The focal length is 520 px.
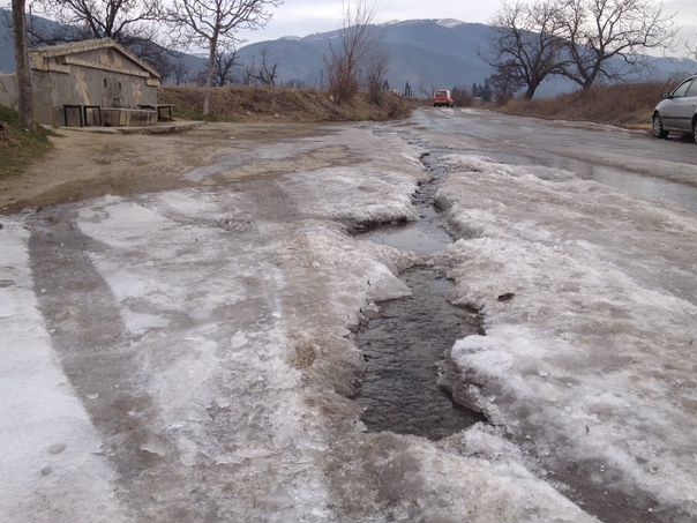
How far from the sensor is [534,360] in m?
2.71

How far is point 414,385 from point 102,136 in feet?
39.6

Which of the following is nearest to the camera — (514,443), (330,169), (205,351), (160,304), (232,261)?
(514,443)

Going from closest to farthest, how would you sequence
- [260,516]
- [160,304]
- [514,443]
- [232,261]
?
[260,516], [514,443], [160,304], [232,261]

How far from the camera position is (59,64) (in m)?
14.6

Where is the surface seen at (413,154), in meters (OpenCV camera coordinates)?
(1.46, -2.40, 11.51)

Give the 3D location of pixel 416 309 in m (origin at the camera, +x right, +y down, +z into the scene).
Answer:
(0.48, 0.35, 3.69)

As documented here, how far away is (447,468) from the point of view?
6.50 ft

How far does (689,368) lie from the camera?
8.46ft

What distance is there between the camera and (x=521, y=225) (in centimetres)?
528

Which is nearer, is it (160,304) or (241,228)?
(160,304)

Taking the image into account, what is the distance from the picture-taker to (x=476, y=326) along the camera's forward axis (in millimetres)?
3415

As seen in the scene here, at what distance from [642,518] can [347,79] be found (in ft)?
113

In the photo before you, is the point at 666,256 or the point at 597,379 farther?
the point at 666,256

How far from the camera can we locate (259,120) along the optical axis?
26.0 m

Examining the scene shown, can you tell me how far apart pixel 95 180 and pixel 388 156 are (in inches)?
216

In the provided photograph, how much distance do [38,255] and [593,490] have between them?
429cm

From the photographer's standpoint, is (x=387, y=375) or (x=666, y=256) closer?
(x=387, y=375)

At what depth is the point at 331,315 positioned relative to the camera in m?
3.35

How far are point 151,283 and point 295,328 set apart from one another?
1.31 metres

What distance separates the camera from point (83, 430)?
7.12 feet

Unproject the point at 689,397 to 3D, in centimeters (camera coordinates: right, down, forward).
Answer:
(155, 62, 235)

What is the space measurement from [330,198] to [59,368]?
14.3 ft
